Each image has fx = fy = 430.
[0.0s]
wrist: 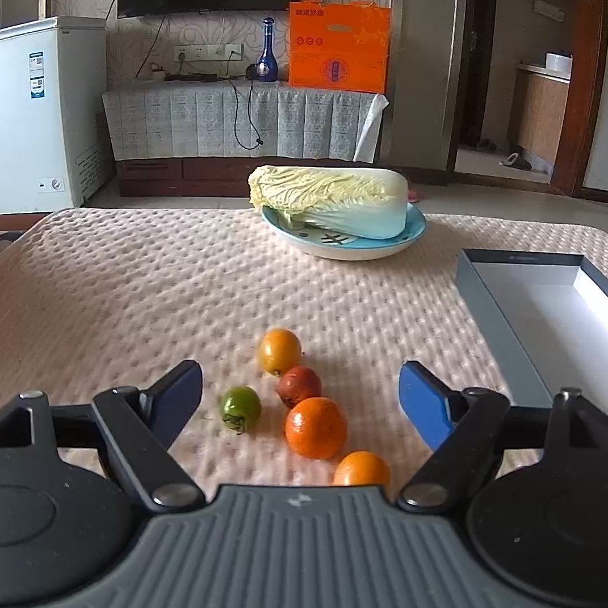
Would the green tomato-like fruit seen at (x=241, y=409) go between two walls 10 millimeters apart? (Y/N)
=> N
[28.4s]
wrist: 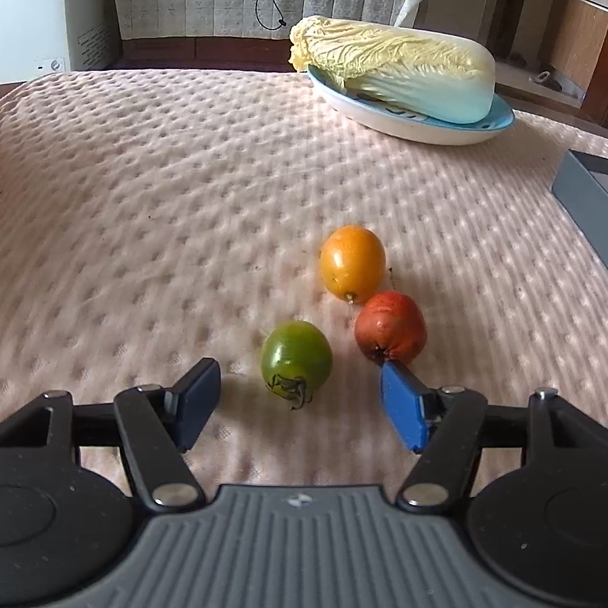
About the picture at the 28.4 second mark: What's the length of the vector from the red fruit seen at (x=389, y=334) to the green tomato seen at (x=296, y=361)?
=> approx 39 millimeters
